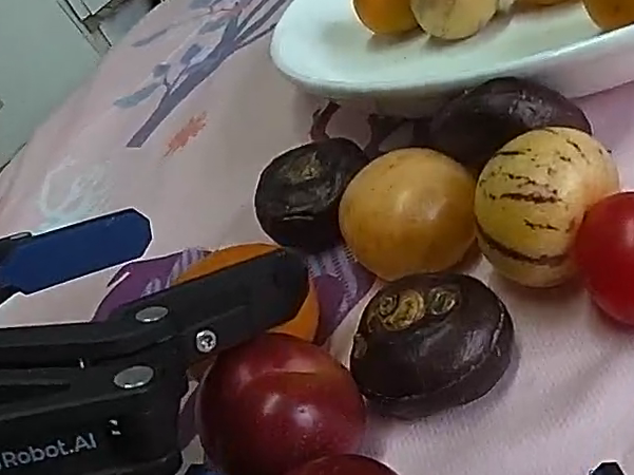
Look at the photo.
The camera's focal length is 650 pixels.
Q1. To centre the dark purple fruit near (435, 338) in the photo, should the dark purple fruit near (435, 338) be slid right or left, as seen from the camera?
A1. left

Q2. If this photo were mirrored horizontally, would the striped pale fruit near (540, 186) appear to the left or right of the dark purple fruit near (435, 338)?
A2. left

